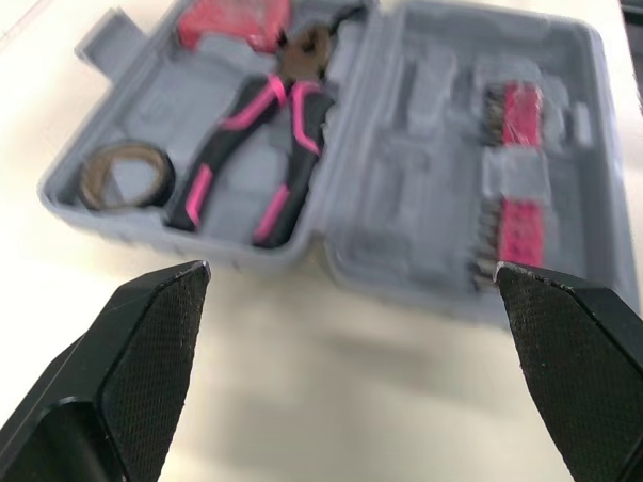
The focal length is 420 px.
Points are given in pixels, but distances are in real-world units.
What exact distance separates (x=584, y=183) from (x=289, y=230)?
5.47 inches

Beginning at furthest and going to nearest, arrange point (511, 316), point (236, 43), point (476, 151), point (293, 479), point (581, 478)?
point (236, 43), point (476, 151), point (293, 479), point (511, 316), point (581, 478)

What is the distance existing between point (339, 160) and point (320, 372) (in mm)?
94

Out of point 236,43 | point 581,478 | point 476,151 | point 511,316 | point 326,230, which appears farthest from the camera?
point 236,43

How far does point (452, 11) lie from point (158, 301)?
0.845ft

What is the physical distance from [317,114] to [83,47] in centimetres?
12.0

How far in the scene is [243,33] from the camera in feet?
0.78

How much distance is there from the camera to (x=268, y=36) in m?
0.24

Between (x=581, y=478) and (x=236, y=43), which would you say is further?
(x=236, y=43)

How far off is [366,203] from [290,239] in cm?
3.9

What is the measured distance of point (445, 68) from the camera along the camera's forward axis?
0.23 m

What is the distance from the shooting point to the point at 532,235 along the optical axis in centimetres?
17.5

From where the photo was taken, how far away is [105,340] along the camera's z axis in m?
0.06

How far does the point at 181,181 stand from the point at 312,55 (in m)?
0.10

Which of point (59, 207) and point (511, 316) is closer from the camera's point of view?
point (511, 316)

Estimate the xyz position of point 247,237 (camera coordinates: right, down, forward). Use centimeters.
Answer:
(-3.1, -0.2, 17.8)

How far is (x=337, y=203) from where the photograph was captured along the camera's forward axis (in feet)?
0.60

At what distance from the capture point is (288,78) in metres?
0.22

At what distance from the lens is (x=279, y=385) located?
0.16 metres

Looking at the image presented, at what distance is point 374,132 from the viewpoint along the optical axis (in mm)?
206

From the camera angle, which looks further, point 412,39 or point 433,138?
point 412,39

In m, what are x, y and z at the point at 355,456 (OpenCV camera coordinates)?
(0.012, 0.075, 0.145)

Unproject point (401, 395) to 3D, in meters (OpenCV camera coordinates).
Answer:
(0.030, 0.057, 0.156)
